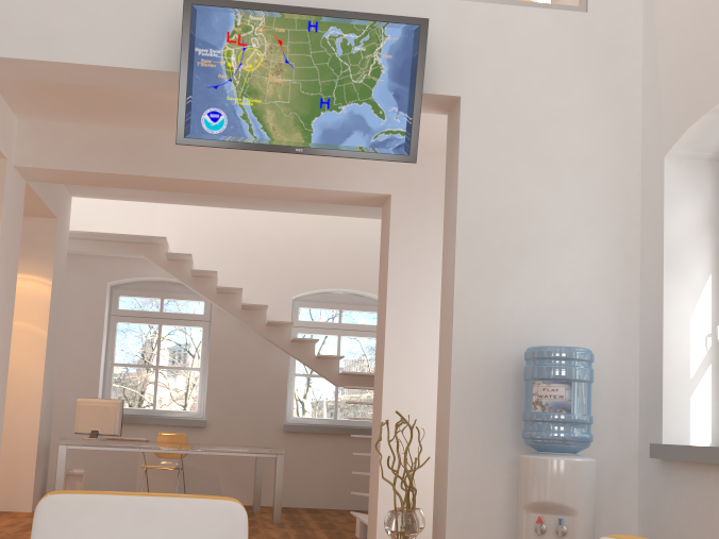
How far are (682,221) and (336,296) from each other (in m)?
7.17

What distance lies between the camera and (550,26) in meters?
5.85

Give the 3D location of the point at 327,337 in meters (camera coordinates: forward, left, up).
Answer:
(13.91, 0.48, -1.01)

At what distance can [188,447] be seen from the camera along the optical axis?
930 centimetres

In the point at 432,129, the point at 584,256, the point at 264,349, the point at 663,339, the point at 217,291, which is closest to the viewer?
the point at 663,339

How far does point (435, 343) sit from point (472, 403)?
8.30 feet

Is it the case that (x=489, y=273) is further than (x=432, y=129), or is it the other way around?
(x=432, y=129)

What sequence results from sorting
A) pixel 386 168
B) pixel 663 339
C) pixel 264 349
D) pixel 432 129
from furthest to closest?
pixel 264 349 → pixel 386 168 → pixel 432 129 → pixel 663 339

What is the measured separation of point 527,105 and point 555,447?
2.06m

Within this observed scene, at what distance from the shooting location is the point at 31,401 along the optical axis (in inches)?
368

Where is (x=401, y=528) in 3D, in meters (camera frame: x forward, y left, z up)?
(5.20, -0.23, -1.44)

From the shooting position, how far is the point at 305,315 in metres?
13.9

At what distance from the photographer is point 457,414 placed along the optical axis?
17.7 ft

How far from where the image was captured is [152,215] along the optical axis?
11.7 metres

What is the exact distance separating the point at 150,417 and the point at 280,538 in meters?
4.01

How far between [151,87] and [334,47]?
1.19 m

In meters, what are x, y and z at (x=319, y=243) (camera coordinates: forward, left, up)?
(11.98, 0.51, 0.32)

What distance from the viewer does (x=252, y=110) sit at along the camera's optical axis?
5.39 metres

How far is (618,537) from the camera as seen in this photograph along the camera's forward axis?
11.1 ft

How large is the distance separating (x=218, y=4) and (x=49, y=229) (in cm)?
509

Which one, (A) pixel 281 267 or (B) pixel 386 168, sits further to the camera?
(A) pixel 281 267

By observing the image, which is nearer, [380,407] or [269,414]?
[380,407]

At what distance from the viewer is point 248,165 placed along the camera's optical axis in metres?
7.97
